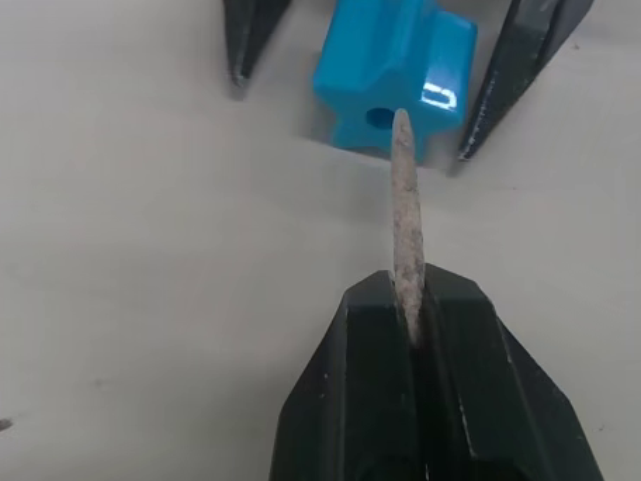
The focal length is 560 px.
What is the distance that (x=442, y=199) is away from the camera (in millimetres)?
127

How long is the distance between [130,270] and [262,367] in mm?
34

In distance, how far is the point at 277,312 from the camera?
0.111m

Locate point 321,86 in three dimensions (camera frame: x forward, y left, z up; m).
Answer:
(0.119, 0.000, 0.033)

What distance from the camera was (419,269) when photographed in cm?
8.5

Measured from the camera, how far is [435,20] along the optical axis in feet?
0.406

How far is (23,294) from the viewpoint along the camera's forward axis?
11.1 centimetres

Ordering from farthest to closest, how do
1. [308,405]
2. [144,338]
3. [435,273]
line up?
[144,338] → [435,273] → [308,405]

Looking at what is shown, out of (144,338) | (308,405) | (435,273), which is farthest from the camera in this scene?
(144,338)

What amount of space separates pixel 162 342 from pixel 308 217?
0.129ft

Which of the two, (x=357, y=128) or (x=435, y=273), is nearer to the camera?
(x=435, y=273)

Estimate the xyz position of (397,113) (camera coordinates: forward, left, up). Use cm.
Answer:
(11.9, -1.7, 2.8)

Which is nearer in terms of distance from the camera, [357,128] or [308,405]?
[308,405]

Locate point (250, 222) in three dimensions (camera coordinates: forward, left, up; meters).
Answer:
(0.120, 0.015, 0.004)

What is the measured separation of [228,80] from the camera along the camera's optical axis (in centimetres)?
13.7

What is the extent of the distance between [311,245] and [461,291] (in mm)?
47

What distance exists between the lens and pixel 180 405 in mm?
102

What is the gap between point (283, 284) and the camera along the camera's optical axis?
11.4cm

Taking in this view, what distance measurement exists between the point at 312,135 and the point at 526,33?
2.10 inches

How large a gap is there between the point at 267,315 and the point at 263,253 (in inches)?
0.53

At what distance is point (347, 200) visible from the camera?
12.4 centimetres

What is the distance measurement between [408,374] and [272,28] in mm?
102

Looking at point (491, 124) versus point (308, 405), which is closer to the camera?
point (308, 405)
